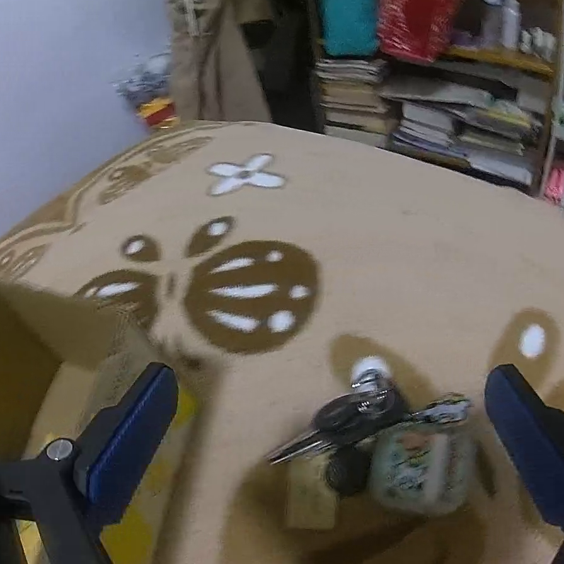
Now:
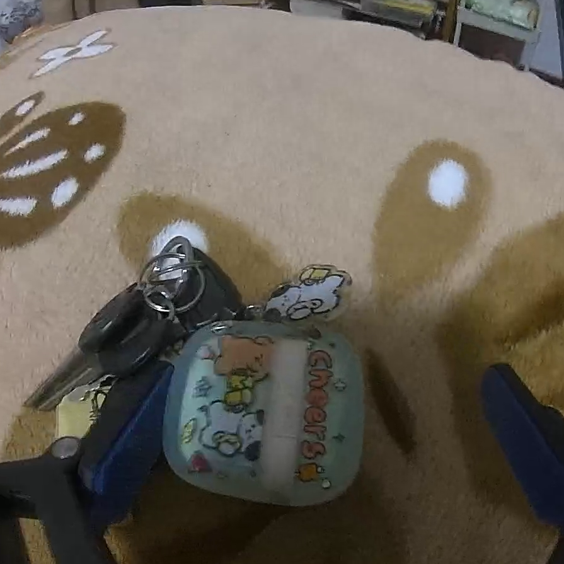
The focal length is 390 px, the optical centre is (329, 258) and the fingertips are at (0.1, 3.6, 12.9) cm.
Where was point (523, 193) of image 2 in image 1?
out of view
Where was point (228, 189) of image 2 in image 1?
[400, 336]
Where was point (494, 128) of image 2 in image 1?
out of view
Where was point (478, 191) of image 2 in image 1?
[550, 347]
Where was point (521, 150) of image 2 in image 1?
out of view
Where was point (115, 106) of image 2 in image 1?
[308, 252]
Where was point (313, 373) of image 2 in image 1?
[452, 450]
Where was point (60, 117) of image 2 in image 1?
[258, 250]
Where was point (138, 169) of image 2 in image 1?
[337, 313]
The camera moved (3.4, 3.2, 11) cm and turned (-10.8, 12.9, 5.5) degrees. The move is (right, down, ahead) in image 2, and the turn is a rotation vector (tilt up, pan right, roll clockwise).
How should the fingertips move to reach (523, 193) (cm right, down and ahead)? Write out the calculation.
Same point in image 1: out of view, so can't triangulate
Depth by eye: about 16.4 cm
Right of the camera: about 9.0 cm
Down from the camera: about -3.0 cm
Offset = (right, down, depth) - fingertips = (9.0, -3.0, 16.4) - (0.1, 3.6, 12.9) = (8.9, -6.6, 3.5) cm
Between the fingers? no
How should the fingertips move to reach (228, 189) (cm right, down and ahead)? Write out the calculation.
Same point in image 1: (400, 336)
Lens distortion: too large to triangulate
Depth by eye: about 16.0 cm
Right of the camera: about -4.3 cm
Down from the camera: about -2.9 cm
Offset = (right, down, depth) - fingertips = (-4.3, -2.9, 16.0) - (0.1, 3.6, 12.9) = (-4.4, -6.5, 3.1) cm
Between the fingers? no
